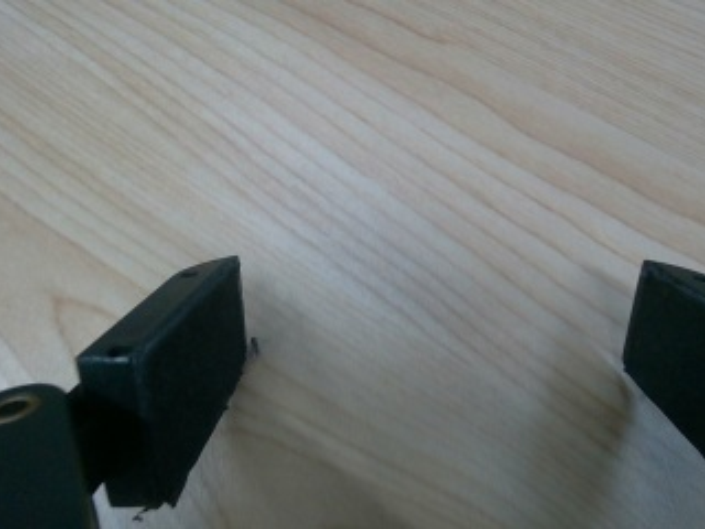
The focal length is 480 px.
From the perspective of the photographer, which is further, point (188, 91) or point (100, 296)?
point (188, 91)

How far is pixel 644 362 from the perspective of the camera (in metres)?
0.083

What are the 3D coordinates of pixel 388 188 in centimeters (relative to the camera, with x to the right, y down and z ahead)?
(1.0, -2.0, 12.4)

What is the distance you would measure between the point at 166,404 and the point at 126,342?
10 mm

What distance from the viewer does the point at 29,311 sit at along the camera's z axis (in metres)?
0.109

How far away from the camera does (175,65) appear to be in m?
0.148

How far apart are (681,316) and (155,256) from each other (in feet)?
0.354

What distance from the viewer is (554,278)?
0.110 meters

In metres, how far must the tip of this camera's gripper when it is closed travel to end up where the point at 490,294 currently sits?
0.015

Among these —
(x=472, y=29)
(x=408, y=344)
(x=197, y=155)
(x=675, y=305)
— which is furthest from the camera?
(x=472, y=29)

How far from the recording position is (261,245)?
4.58 inches

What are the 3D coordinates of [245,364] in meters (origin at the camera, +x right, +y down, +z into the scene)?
(-0.023, 0.021, 0.104)

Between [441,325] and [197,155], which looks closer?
[441,325]

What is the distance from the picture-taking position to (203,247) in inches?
4.59

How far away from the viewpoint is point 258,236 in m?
0.118

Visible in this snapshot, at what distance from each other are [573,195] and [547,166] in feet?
0.036

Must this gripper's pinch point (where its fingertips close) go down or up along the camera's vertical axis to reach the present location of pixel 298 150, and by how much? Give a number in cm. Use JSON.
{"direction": "up", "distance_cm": 3.7}

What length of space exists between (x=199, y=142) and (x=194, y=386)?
0.080 metres

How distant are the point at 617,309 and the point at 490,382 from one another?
0.118 feet

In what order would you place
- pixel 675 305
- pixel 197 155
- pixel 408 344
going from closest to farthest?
pixel 675 305
pixel 408 344
pixel 197 155

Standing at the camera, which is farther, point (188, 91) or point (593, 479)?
point (188, 91)

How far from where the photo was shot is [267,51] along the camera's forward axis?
0.492ft

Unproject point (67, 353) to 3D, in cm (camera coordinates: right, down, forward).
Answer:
(-5.9, 1.9, 10.4)

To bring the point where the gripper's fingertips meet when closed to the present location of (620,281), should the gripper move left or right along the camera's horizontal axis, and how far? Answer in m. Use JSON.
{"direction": "right", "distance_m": 0.047}

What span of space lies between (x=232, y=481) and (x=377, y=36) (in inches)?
5.24

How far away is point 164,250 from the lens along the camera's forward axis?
116 millimetres

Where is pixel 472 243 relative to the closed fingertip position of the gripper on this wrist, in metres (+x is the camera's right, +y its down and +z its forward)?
(0.012, -0.012, 0.004)
